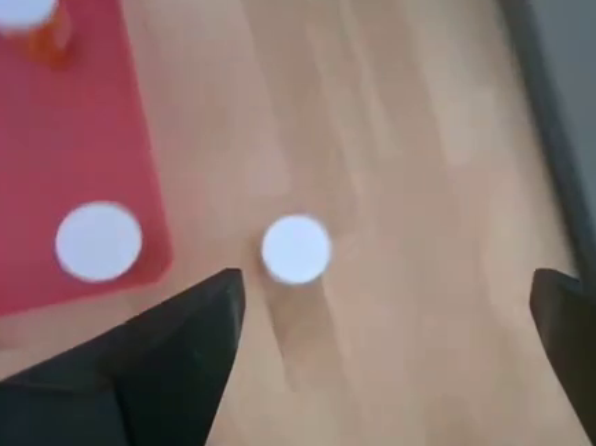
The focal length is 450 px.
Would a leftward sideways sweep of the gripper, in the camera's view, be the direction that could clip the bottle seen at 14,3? Yes.
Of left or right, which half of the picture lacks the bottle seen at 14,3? Right.
